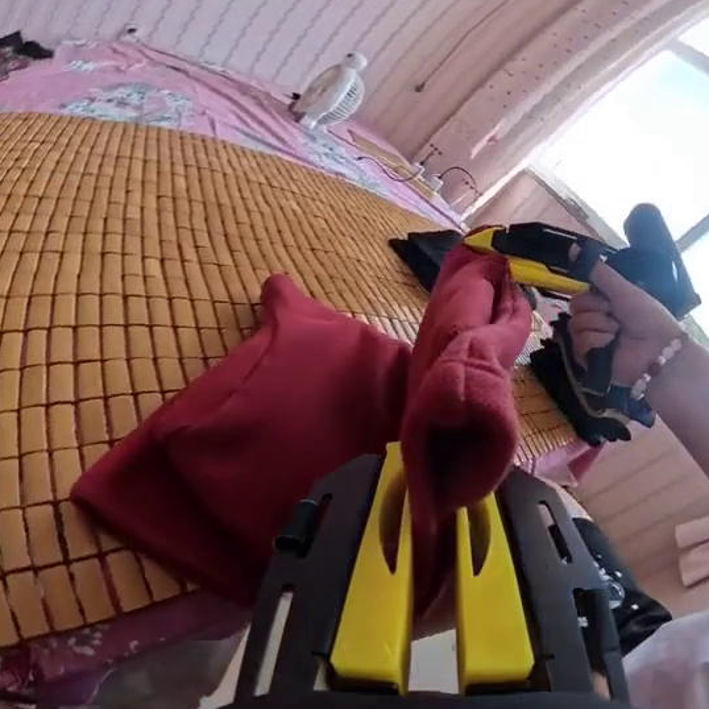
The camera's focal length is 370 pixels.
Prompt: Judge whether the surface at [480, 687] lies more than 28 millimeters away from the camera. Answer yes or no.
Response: yes

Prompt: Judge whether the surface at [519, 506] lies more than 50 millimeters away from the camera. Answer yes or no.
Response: yes

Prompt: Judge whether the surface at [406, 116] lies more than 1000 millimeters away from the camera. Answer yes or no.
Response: yes

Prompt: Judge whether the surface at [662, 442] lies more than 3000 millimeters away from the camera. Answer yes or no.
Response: no

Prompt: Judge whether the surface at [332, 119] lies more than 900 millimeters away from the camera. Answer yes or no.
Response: yes

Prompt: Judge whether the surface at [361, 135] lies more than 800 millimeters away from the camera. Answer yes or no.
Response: yes

